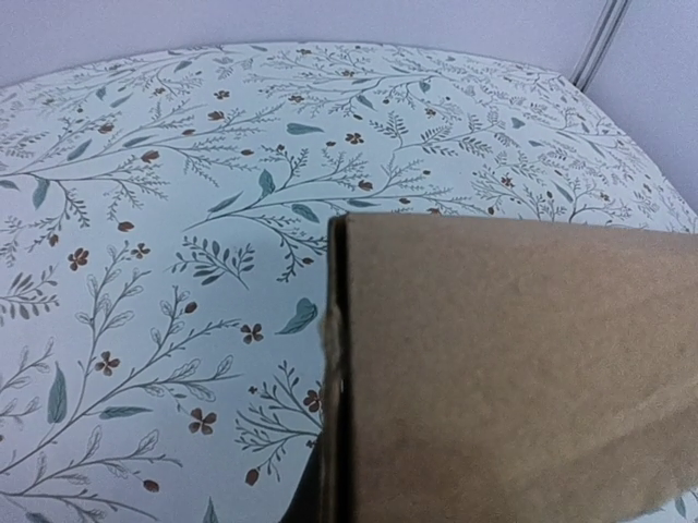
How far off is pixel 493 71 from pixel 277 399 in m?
0.534

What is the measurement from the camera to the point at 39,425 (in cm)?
13.6

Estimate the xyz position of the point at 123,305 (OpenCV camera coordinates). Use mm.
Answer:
(-128, 28, 188)

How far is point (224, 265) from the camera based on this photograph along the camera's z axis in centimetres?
21.6

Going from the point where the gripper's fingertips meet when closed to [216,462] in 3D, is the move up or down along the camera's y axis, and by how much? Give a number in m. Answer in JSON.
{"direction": "down", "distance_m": 0.044}

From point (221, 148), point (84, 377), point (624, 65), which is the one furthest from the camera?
point (624, 65)

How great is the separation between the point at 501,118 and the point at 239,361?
380 millimetres

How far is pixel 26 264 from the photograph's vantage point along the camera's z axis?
189 mm

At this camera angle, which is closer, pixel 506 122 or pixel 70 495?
pixel 70 495

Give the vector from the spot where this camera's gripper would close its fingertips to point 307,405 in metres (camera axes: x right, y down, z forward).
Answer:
(-0.020, 0.021, 0.081)

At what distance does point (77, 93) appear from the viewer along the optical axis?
314 millimetres

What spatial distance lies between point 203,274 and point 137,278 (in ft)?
0.137

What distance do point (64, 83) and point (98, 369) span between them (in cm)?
37.7

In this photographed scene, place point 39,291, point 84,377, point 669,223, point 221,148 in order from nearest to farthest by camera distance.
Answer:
point 84,377 → point 39,291 → point 221,148 → point 669,223

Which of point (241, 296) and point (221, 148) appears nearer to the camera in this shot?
point (241, 296)

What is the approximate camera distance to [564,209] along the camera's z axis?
0.304 metres

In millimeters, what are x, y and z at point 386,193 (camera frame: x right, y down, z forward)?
(30, -47, 274)

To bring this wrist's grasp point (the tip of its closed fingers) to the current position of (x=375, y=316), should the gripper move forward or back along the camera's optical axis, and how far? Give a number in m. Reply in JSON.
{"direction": "back", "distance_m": 0.043}

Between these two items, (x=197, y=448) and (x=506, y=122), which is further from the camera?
(x=506, y=122)

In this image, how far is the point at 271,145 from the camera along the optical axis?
290 millimetres

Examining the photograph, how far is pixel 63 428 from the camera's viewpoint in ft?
0.457

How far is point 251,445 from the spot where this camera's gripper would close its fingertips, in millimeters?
87

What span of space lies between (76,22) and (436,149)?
1.502 feet

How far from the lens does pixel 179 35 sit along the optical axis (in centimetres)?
38.3

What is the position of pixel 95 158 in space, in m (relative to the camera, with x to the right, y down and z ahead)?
(-0.209, -0.082, 0.256)

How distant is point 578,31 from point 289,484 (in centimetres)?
77.5

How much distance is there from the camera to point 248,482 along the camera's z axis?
14.6cm
